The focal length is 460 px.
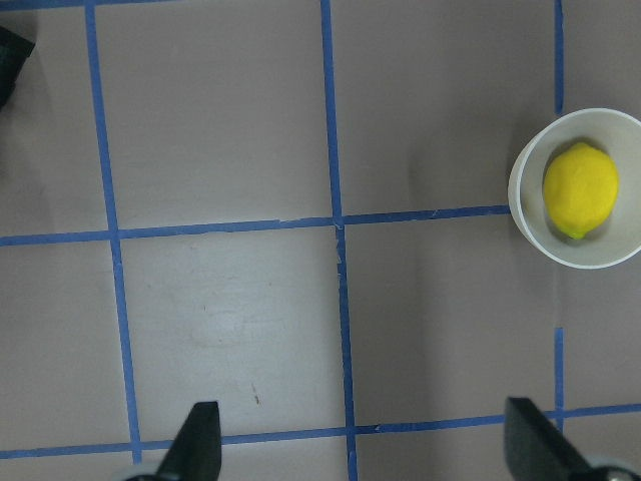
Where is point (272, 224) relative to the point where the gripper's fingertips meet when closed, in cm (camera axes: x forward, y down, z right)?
(33.7, -7.6, -6.6)

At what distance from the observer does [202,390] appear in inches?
20.25

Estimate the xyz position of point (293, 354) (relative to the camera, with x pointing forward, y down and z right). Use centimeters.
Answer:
(51.3, 12.3, -3.2)

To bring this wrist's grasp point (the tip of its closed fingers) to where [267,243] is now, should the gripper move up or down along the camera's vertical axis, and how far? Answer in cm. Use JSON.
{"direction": "up", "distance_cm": 5.7}

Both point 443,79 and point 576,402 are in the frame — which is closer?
point 443,79

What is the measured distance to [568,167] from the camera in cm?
45.3

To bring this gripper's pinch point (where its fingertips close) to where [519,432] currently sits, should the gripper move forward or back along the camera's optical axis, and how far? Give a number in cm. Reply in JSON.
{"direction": "back", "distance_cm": 2.7}

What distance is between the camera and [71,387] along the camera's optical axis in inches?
20.04

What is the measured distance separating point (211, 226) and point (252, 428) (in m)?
0.230

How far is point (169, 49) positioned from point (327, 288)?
29.7 cm

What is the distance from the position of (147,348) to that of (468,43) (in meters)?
0.471

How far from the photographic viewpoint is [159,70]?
477 millimetres

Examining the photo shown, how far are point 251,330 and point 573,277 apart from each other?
361mm

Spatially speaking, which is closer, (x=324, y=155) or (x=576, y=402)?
(x=324, y=155)

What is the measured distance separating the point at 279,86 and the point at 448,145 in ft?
0.616

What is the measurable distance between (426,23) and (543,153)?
0.186 m

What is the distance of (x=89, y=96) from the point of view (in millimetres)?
477

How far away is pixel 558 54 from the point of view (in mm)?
489

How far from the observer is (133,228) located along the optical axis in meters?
0.493

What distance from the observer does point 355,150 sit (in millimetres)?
492

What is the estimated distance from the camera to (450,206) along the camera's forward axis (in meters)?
0.502

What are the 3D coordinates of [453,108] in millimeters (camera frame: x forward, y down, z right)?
(491, -141, 137)

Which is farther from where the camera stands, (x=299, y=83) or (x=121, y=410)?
(x=121, y=410)

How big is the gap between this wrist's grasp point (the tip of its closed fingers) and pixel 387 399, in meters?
0.386

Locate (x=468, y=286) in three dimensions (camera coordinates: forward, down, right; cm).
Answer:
(51.2, 4.8, 16.0)
